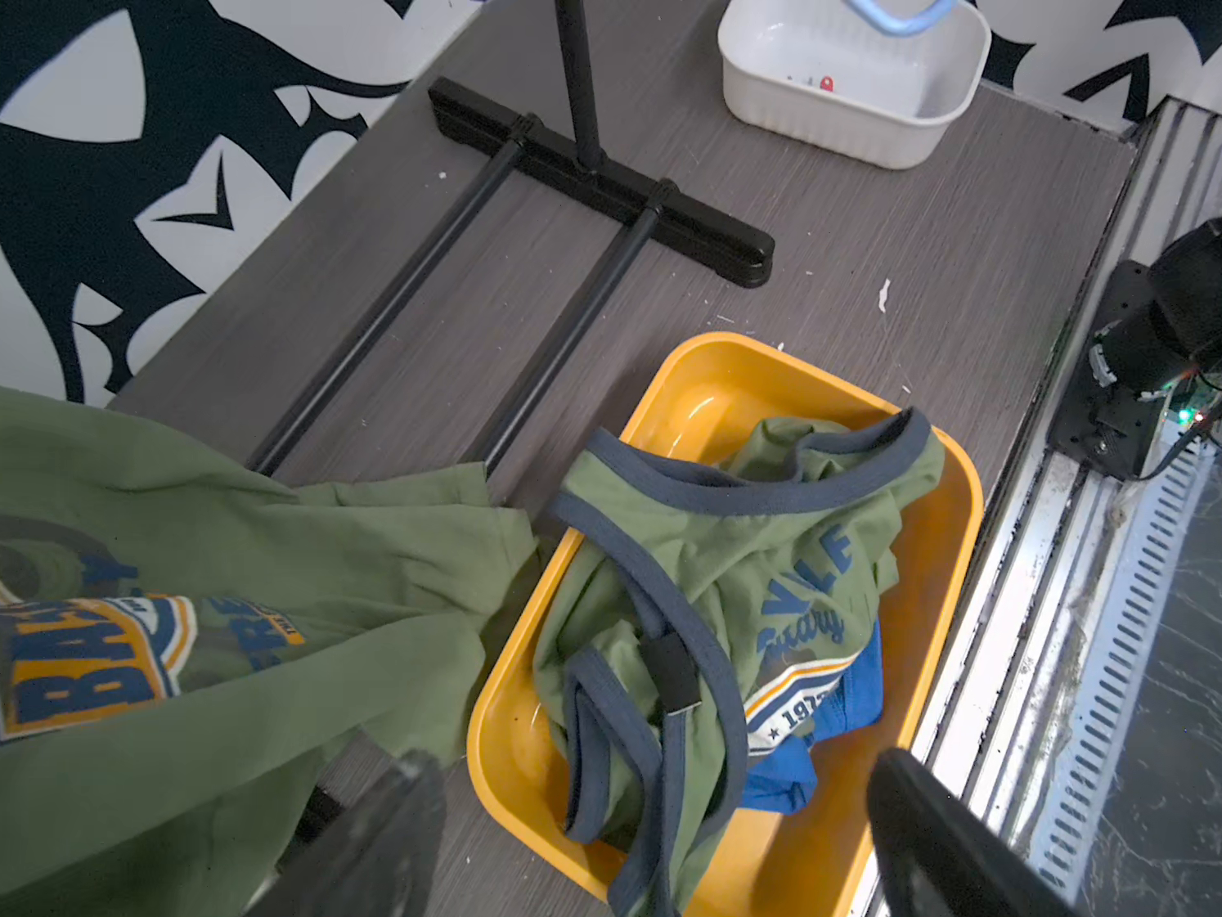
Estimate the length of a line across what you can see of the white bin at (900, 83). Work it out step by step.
Real span ≈ 24.3 cm
Opposite edges: (723, 84), (977, 84)
Apparent span = 977 - 723 = 254 px
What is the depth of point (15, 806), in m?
0.136
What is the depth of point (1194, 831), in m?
0.377
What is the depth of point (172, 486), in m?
0.345
